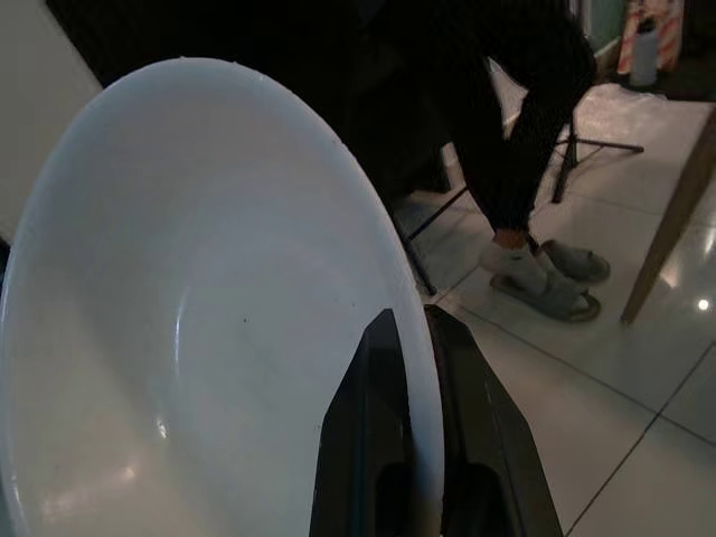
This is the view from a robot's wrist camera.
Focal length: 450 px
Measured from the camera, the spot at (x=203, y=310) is 144 mm away.
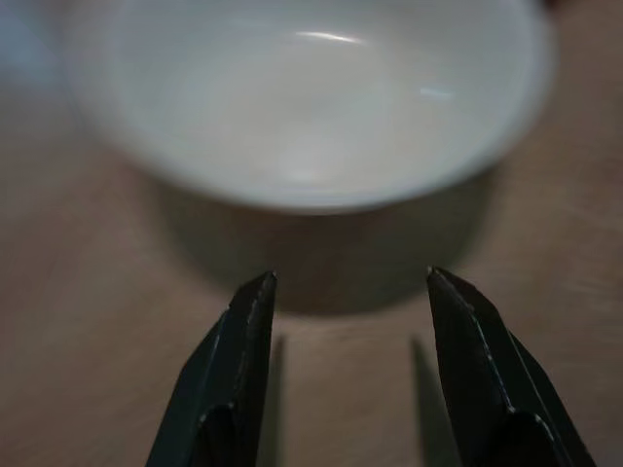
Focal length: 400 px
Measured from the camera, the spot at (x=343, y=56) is 179 mm away.
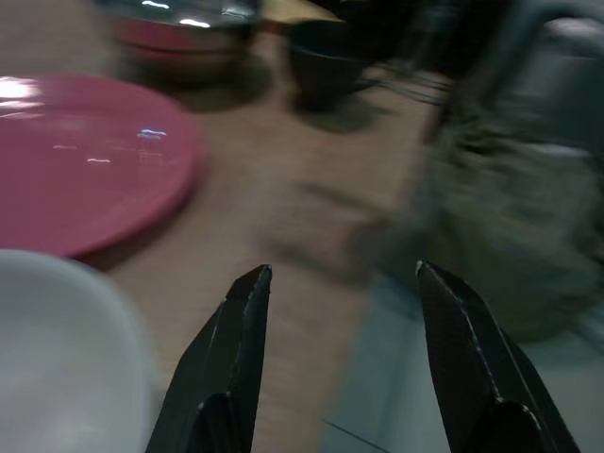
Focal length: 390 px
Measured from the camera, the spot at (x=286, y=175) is 303 mm away.
